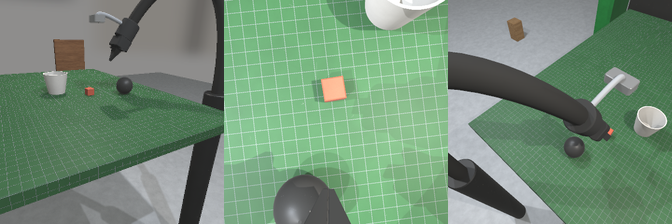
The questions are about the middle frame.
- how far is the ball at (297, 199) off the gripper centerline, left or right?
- 3.1 cm left
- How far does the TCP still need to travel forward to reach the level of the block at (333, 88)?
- 12.8 cm
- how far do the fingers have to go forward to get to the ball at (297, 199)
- 3.7 cm
